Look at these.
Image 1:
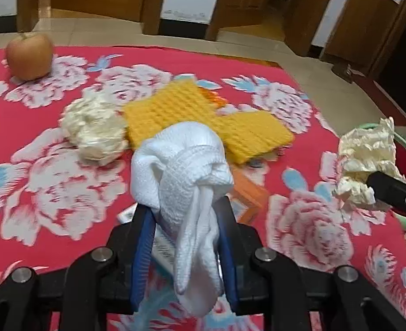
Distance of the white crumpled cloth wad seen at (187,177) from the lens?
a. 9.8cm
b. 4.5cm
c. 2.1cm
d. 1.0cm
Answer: a
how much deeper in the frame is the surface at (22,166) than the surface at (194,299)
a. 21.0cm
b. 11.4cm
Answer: b
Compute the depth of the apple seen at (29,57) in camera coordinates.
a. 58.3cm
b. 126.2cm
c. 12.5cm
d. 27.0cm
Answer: d
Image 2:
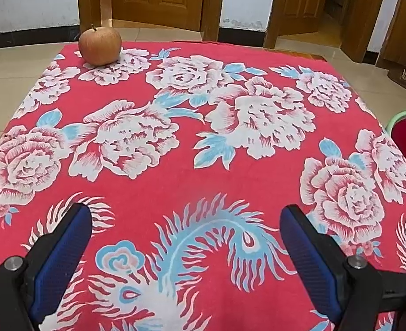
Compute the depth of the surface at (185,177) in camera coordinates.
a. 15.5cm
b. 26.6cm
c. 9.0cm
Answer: b
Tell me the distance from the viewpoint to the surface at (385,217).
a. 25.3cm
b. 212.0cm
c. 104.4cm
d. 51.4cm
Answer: a
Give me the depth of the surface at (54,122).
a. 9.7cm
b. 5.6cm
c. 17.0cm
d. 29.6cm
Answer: d
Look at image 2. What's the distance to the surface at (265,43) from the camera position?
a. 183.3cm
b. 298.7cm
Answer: a
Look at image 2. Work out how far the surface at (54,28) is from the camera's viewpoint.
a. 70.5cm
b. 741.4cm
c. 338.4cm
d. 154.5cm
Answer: d
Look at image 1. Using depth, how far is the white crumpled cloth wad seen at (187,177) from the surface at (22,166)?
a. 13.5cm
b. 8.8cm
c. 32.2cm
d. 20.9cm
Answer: d
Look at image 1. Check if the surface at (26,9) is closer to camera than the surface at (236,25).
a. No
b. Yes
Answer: b
